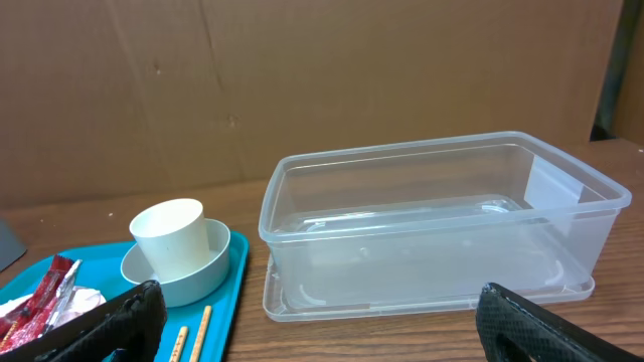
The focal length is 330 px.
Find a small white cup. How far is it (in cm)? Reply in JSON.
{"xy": [168, 231], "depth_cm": 32.5}
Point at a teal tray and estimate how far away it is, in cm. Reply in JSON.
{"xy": [99, 277], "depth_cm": 42.2}
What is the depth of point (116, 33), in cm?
53.6
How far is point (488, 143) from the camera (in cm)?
42.0
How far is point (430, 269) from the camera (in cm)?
29.9
